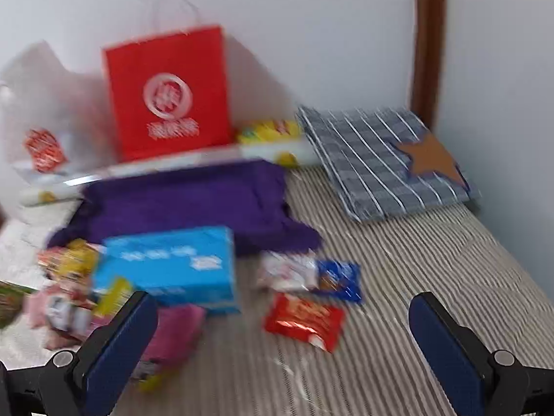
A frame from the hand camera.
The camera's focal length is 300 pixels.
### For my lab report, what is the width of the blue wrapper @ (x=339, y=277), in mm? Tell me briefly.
Maybe 45 mm.

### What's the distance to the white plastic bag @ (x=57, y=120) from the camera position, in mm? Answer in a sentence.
The white plastic bag @ (x=57, y=120) sits about 423 mm away.

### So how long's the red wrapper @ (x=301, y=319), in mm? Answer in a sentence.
I'd put the red wrapper @ (x=301, y=319) at 69 mm.

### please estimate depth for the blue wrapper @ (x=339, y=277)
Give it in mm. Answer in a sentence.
It's 322 mm away.

